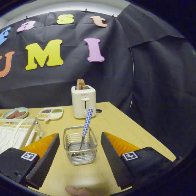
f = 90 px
**Question:** Depth comparison between the blue-and-white checked handle seen at (85,129) and the cream-coloured toaster seen at (83,101): which is farther?
**Answer:** The cream-coloured toaster, it's more distant.

**Question:** Next: the surface at (27,101) or the light wooden desk seen at (135,130), which is closer to the camera?
**Answer:** Looks like the light wooden desk seen at (135,130).

**Question:** Quick one: how much further out is the surface at (138,80) than the surface at (63,87)? Give it in millimeters.
**Answer:** About 122 mm further away.

